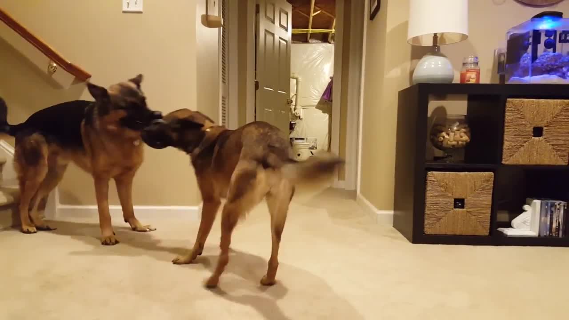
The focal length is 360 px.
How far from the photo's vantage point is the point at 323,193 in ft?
10.9

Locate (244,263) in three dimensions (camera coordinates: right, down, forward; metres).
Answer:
(-0.16, 0.43, 1.48)

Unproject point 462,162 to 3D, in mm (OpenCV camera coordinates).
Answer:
(944, 15, 1898)

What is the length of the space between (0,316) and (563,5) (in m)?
3.12

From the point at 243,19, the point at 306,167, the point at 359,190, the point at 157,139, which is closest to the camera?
the point at 306,167

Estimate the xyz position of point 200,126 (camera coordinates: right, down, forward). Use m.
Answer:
(-0.30, -0.12, 1.28)

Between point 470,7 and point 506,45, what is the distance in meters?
0.32

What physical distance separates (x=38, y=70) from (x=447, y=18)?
2322mm

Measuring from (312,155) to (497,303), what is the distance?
30.6 inches

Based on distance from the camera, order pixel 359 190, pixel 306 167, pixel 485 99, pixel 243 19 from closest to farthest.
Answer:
pixel 306 167, pixel 485 99, pixel 359 190, pixel 243 19

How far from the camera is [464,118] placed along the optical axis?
2.05m

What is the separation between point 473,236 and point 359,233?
563mm

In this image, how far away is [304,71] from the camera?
682 centimetres

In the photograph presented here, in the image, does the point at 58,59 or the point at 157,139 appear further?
the point at 58,59

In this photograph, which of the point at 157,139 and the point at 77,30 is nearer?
the point at 157,139

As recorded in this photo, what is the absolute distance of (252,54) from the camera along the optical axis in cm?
367

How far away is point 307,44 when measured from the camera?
6770 mm

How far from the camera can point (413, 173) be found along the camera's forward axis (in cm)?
181

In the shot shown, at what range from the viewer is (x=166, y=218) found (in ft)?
7.14

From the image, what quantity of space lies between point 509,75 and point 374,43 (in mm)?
855

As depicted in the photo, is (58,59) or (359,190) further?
(359,190)

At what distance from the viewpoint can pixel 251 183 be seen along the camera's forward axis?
42.8 inches

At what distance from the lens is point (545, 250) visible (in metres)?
1.74
